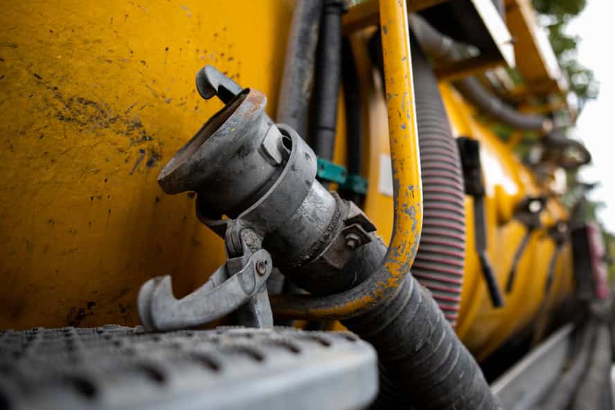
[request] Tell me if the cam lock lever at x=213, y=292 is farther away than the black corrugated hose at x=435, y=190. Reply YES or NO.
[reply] NO
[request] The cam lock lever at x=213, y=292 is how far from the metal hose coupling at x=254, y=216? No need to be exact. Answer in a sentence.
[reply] The distance is about 112 millimetres.
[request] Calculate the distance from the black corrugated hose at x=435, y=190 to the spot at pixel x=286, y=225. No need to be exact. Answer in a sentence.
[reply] I'd say 435 millimetres.
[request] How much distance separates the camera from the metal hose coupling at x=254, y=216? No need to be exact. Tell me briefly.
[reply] Approximately 685 millimetres.
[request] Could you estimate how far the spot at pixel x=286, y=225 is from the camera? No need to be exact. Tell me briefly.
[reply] Depth: 706 millimetres.
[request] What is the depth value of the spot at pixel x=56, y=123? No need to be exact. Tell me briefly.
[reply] Maybe 665 millimetres.
